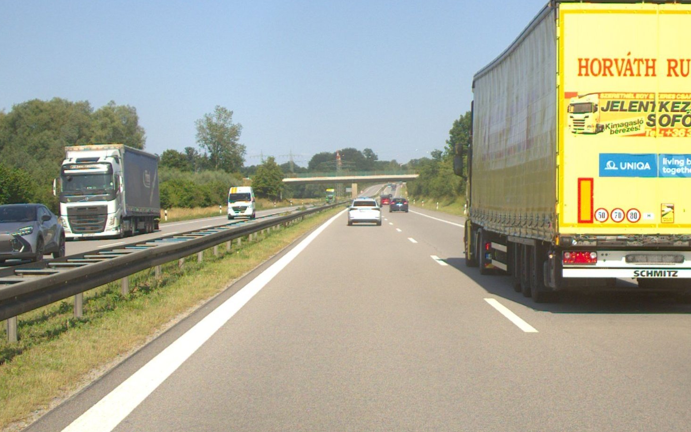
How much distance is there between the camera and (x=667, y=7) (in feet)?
62.4

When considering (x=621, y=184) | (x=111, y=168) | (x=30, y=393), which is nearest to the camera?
(x=30, y=393)

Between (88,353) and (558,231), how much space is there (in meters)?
8.13

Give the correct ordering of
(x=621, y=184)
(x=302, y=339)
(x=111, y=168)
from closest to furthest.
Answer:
(x=302, y=339) → (x=621, y=184) → (x=111, y=168)

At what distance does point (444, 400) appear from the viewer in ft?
39.7

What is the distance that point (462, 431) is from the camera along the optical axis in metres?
10.5

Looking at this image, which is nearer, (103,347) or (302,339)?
(103,347)

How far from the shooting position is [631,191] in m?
19.3

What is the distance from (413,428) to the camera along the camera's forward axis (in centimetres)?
1061

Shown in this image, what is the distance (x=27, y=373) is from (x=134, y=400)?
189cm

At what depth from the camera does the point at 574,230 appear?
19.2 meters

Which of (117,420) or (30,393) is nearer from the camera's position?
(117,420)

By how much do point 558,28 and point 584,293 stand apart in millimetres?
4112

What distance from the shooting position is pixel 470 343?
54.5 ft

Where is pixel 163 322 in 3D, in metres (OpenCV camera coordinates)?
(-2.12, 1.23, 18.85)

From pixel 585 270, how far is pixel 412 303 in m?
3.98

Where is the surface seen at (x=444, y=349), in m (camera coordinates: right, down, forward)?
(0.99, 1.32, 16.12)

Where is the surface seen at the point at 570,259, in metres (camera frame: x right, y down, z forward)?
(2.95, 0.57, 21.08)

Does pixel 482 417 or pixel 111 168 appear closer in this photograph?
pixel 482 417

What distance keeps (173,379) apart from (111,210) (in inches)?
2249

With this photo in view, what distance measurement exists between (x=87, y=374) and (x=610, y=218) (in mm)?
7512

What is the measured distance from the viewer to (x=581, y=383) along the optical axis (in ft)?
43.1

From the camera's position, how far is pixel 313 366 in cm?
1459
